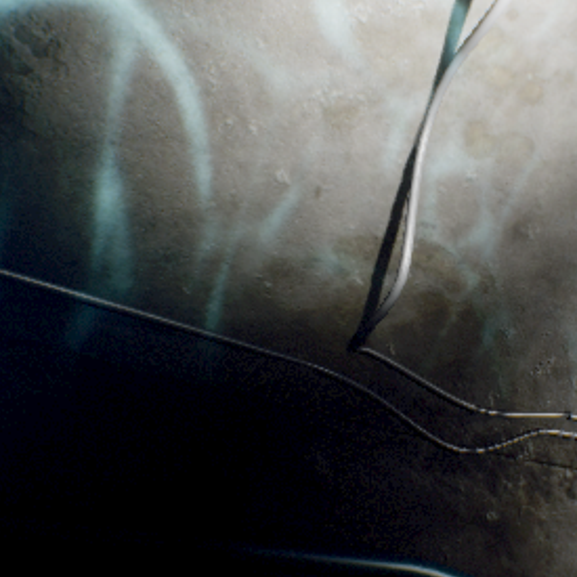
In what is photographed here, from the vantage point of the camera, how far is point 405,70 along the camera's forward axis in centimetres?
270

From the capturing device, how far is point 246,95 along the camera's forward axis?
8.74 feet

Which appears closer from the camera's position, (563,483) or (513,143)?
(513,143)

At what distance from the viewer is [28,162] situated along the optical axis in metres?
2.53

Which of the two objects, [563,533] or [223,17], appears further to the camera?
[563,533]

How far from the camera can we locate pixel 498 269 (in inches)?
128

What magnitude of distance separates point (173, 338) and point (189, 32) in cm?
116

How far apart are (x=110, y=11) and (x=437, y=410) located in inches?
87.3

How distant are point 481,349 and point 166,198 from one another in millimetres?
1708

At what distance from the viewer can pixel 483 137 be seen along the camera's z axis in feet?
9.52

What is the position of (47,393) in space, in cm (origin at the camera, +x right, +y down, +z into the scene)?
(-84, 39, 263)

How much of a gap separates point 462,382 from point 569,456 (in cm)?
83

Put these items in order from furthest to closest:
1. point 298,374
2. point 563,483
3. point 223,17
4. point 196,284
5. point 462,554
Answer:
point 563,483 > point 462,554 > point 298,374 > point 196,284 > point 223,17

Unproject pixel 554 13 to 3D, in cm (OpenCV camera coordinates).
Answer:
(107, -109, 255)

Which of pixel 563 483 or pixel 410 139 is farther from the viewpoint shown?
pixel 563 483

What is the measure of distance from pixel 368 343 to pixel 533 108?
1.30 m

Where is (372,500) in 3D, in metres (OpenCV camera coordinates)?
(0.42, 1.01, 3.14)

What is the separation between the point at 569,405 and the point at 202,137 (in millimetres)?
2393

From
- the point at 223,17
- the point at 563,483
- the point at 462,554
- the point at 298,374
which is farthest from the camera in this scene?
the point at 563,483

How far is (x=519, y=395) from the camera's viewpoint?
346cm

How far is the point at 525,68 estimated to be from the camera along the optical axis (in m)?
2.71

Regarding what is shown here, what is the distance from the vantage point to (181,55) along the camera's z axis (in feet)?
8.33

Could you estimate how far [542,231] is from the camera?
3.20 meters
